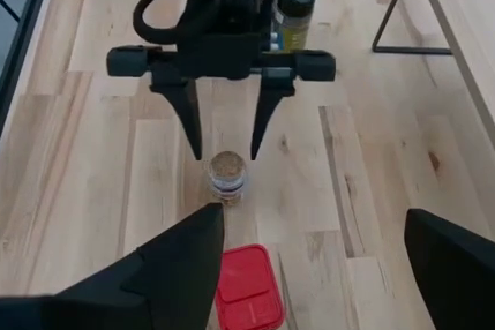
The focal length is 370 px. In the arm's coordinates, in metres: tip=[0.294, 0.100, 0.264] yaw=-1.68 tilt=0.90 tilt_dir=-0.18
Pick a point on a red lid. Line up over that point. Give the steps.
Red lid: at (248, 294)
Spot straight below the gripper: (273, 317)
Offset right in the image ≈ -0.020 m
Offset up in the image ≈ 0.015 m
Image right, in the arm's axes = (cos(yaw), sin(yaw)) = (cos(-1.68), sin(-1.68)) = (-0.109, -0.994)
Image up, in the arm's axes = (-sin(yaw), cos(yaw)) = (0.994, -0.109)
Move = offset right × image right + offset up × image up = -0.020 × (-0.109, -0.994) + 0.015 × (0.994, -0.109) = (0.017, 0.018) m
Target = tip + move = (0.294, 0.100) + (0.017, 0.018) = (0.311, 0.118) m
Length of the move = √(0.017² + 0.018²) = 0.025 m
Already lined up (within 0.02 m)? 0.025 ≥ 0.02, so no
